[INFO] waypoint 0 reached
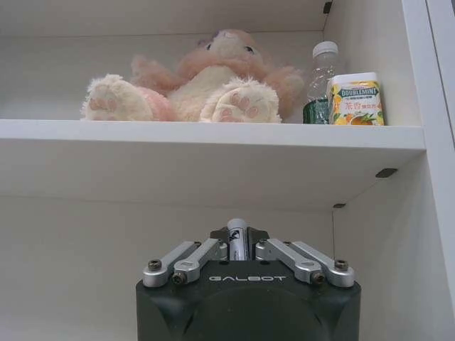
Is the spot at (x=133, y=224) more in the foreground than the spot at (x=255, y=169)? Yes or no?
No

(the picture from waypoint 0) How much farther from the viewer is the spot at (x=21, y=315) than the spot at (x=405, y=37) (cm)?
Around 18.7 centimetres

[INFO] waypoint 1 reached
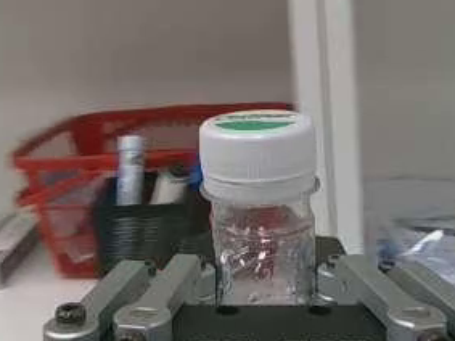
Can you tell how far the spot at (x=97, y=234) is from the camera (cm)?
Around 41.9 centimetres

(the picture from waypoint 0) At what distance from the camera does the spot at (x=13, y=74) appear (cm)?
Around 55.9 centimetres

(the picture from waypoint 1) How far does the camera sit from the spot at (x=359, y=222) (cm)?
Around 43.1 centimetres

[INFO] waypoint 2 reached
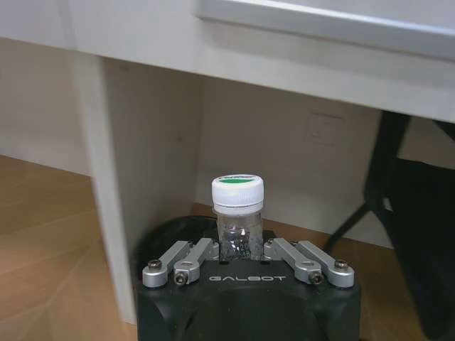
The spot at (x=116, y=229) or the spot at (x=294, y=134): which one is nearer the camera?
The spot at (x=116, y=229)

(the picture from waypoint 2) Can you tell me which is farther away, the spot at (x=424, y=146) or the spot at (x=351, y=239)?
The spot at (x=351, y=239)

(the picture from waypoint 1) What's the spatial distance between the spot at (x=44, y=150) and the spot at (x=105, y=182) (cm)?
Around 13.3 centimetres

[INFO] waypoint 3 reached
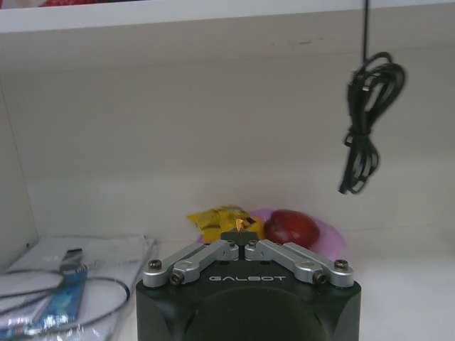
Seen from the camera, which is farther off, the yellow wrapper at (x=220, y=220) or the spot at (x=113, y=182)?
The spot at (x=113, y=182)

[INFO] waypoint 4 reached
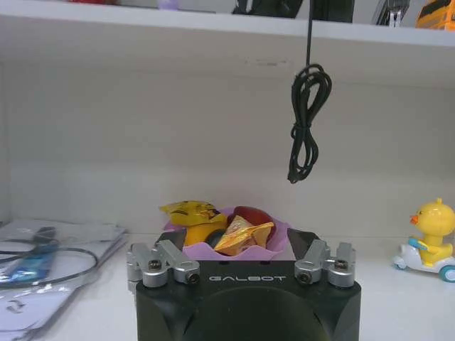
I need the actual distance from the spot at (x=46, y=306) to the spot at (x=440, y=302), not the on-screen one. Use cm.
Around 49.6 centimetres

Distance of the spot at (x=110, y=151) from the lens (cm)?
Around 55.3 centimetres

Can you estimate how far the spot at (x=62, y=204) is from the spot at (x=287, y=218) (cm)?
Around 46.5 centimetres

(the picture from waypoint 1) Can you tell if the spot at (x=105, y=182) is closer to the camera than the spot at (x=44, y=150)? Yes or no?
Yes

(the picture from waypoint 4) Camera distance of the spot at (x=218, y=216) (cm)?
Around 47.9 centimetres

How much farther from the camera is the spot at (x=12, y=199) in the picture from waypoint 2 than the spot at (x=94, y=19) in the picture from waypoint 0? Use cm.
43.7 centimetres

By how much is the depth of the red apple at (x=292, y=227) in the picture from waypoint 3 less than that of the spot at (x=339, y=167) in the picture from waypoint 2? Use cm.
42.9 centimetres

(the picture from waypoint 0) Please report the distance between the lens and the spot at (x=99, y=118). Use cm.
Around 25.2 centimetres

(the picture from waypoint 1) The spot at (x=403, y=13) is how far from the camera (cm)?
Around 60.7 centimetres

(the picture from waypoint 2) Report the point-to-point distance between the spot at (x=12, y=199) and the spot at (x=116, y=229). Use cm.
Around 74.5 centimetres

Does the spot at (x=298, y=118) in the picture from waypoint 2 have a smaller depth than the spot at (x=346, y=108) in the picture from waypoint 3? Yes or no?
No

